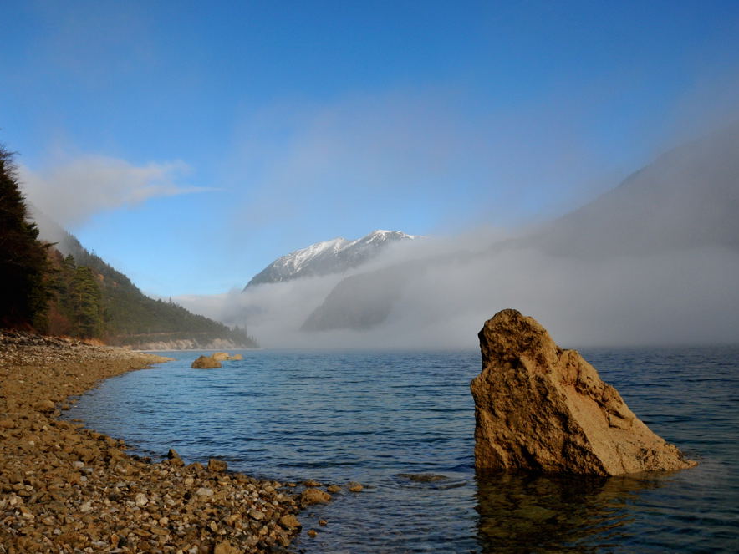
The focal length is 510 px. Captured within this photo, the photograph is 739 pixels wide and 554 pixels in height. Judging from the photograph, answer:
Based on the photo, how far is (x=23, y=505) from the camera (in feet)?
30.7

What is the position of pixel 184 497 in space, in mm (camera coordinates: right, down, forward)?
(-4144, 4959, 11526)

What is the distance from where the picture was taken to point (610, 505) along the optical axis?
1154 centimetres

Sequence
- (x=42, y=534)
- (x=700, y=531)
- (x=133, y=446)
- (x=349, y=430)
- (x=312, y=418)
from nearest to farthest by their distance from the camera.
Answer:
1. (x=42, y=534)
2. (x=700, y=531)
3. (x=133, y=446)
4. (x=349, y=430)
5. (x=312, y=418)

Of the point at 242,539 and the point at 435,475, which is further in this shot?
the point at 435,475

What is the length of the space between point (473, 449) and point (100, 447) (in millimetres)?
12685

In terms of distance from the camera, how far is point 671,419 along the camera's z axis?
2296cm

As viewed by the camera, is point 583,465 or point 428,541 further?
point 583,465

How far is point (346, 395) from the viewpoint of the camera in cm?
3903

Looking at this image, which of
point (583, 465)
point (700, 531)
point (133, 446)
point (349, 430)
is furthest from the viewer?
point (349, 430)

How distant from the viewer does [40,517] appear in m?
8.95

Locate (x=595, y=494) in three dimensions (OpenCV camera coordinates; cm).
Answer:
(563, 541, 1246)

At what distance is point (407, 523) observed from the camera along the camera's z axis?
11148 mm

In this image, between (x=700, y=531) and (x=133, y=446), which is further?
(x=133, y=446)

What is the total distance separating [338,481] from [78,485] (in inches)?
261

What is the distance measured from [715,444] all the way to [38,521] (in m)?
20.1

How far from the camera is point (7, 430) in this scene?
15.4m

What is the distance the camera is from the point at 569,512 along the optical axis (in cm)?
1127

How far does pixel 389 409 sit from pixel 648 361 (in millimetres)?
64114

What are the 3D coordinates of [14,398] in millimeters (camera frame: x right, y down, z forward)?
(-15780, 5450, 23111)

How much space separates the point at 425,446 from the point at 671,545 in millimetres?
10830

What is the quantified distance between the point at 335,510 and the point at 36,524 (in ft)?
19.9

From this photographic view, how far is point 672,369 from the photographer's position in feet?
187
